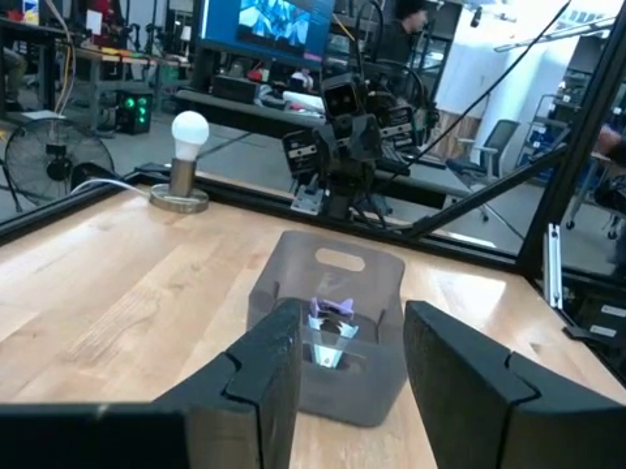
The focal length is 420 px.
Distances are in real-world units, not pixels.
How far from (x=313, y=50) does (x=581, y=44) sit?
4.376 m

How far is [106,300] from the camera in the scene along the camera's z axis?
0.415 m

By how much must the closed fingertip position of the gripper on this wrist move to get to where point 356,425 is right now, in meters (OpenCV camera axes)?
(0.025, 0.132, 0.225)

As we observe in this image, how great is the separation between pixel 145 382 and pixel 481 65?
17.635ft

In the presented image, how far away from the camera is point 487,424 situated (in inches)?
2.58

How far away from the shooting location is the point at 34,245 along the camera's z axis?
0.478 m

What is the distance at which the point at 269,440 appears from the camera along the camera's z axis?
6.6 centimetres

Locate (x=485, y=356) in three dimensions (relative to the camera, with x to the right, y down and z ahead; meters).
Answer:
(0.030, 0.021, 0.073)

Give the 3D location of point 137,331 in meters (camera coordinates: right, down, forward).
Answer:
(-0.160, 0.089, 0.382)

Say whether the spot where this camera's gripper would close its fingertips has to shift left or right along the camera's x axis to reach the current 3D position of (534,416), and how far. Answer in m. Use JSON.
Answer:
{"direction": "right", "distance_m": 0.019}

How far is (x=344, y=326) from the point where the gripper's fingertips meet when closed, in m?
0.360

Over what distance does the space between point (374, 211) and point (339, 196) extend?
0.084 meters

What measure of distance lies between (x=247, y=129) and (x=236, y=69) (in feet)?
0.566

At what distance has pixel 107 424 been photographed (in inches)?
1.38

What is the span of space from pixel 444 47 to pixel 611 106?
15.504 feet

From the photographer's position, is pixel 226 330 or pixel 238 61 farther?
pixel 238 61

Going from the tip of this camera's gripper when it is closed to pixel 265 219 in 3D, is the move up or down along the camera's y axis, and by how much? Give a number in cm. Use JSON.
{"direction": "up", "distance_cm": 4.6}

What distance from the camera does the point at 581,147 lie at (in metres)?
0.689

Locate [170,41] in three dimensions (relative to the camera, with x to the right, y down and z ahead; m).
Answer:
(-1.602, -2.168, 4.717)

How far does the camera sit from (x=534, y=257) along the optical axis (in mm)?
751

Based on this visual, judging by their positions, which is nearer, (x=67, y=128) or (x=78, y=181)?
(x=78, y=181)

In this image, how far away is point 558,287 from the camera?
27.00 inches

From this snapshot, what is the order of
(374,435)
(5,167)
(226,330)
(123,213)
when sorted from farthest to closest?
(5,167), (123,213), (226,330), (374,435)

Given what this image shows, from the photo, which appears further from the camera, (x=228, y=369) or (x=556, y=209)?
(x=556, y=209)

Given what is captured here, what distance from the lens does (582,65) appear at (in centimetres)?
449.7

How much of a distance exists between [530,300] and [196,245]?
51.9 cm

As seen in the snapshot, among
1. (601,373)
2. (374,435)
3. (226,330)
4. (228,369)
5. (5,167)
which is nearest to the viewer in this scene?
(228,369)
